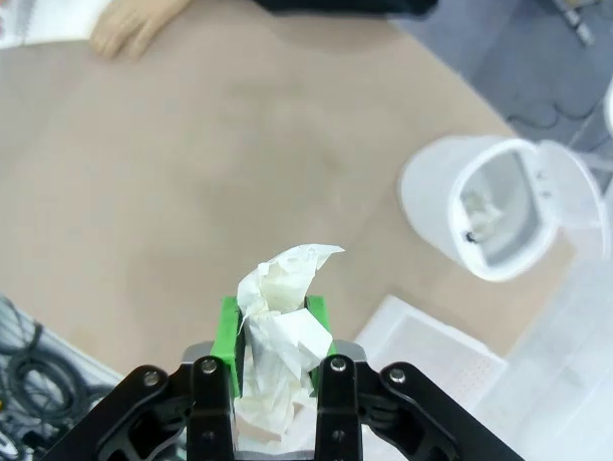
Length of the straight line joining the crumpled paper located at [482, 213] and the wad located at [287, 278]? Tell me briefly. Roughly 369 mm.
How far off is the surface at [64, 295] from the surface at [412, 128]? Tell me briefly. Best guess: 508 mm.
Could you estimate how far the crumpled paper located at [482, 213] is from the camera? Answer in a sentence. It's about 418 mm away.
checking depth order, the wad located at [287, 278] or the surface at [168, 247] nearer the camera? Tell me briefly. Should be the wad located at [287, 278].
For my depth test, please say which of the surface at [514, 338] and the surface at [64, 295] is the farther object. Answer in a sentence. It would be the surface at [514, 338].
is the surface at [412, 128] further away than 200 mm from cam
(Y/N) Y.
